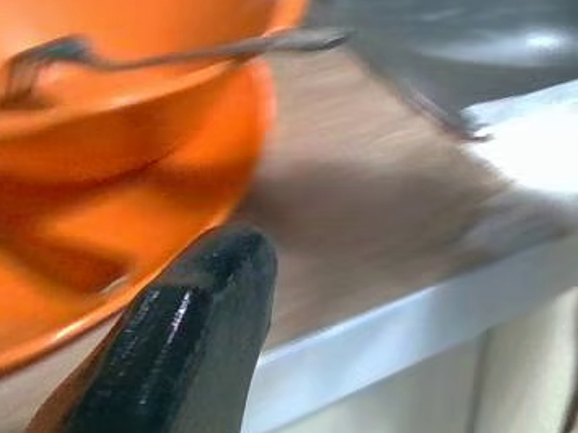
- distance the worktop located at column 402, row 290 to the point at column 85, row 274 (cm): 10.3
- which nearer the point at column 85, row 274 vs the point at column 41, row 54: point at column 85, row 274
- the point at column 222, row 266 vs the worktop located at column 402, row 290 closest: point at column 222, row 266
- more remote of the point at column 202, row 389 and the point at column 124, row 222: point at column 124, row 222
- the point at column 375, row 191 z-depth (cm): 25.9
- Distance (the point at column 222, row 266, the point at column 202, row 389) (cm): 2.0
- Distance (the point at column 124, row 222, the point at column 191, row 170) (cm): 3.4
